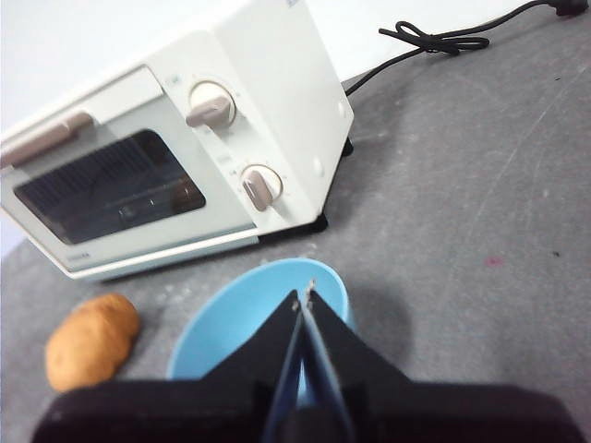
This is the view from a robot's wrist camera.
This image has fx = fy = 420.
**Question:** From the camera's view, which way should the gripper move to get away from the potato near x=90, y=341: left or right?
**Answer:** right

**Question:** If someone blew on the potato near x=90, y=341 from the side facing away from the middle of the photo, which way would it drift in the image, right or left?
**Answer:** right

